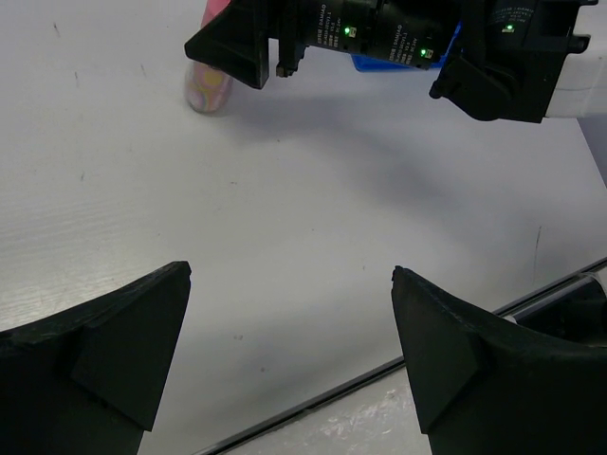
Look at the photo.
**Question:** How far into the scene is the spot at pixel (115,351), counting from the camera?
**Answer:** 93 millimetres.

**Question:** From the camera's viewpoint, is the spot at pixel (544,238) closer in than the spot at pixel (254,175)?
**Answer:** No.

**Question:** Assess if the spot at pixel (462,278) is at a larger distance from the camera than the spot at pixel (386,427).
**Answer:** Yes.

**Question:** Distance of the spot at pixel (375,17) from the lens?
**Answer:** 260 millimetres.

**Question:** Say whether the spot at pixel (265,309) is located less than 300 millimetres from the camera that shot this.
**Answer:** No.

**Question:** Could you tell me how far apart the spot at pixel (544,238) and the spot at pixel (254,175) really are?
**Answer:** 461 millimetres.

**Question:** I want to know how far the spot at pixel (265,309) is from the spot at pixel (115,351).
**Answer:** 292 millimetres.

